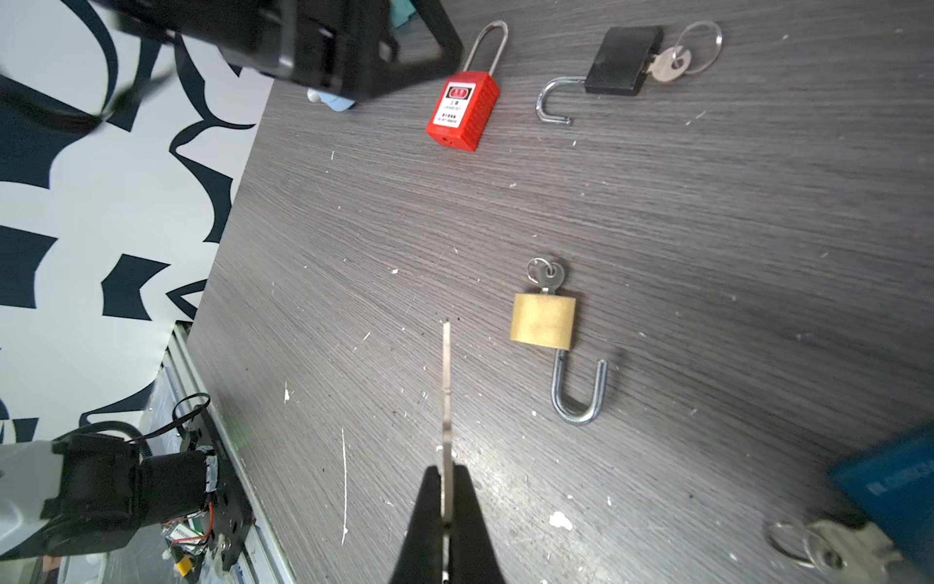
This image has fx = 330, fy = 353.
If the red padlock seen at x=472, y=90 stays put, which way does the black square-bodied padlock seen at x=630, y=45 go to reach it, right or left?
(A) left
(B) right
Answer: (A) left
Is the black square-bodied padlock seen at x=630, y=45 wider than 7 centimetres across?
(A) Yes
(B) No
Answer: (B) No
